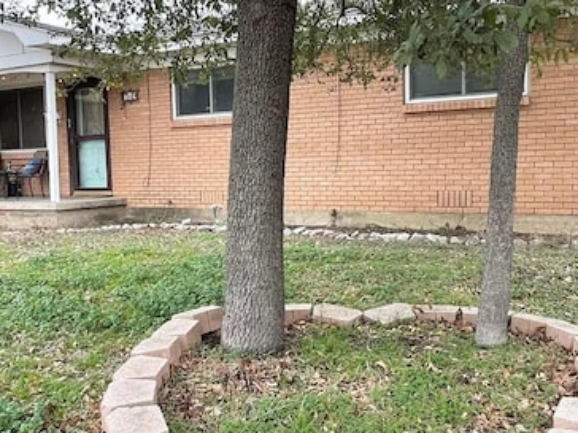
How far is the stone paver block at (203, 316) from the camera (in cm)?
361.1
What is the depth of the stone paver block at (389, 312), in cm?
371.7
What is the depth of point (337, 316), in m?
3.730
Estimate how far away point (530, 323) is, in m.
3.465
